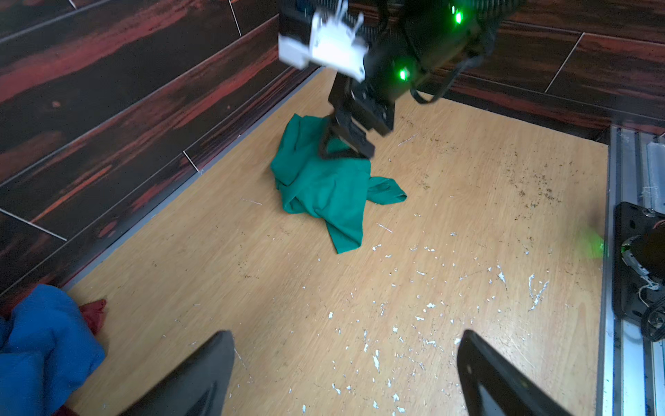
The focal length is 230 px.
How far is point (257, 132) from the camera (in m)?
0.567
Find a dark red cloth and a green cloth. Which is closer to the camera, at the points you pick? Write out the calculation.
Dark red cloth: at (93, 314), depth ≈ 34.9 cm
Green cloth: at (324, 188), depth ≈ 40.6 cm
Compare the depths: 34.9 < 40.6
Answer: dark red cloth
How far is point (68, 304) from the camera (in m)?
0.332
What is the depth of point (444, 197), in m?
0.431
